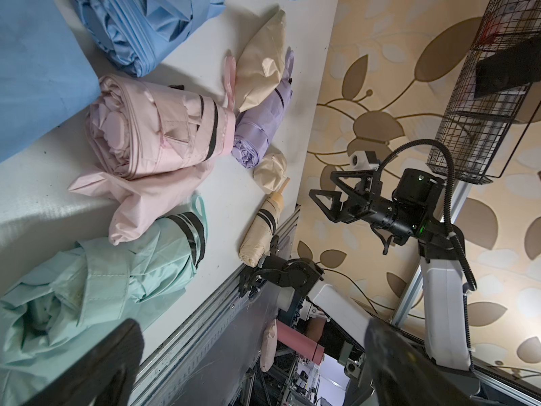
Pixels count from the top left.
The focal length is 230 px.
Input: Please compute the straight-line distance between the spot at pixel (250, 254) and the spot at pixel (61, 355). (in centimetres)
Output: around 30.9 centimetres
Input: Based on this photo, what's the distance between the spot at pixel (49, 247) and the spot at pixel (250, 122) in centimetres?
Output: around 24.2 centimetres
Input: Can you tell how far the spot at pixel (250, 122) is from the camera in centimetres?
Output: around 30.5 centimetres
Input: Can you tell if the spot at pixel (61, 355) is more than 30 centimetres away from the camera? (Y/N)
Output: N
Input: Compare the spot at pixel (215, 36) with the spot at pixel (49, 247): which one is closer to the camera?
Output: the spot at pixel (49, 247)
Input: Which has more distance from the camera: the spot at pixel (96, 52) or the spot at pixel (391, 15)?
Output: the spot at pixel (391, 15)
Input: distance camera the spot at pixel (250, 254)
(in centimetres)
Output: around 44.2 centimetres
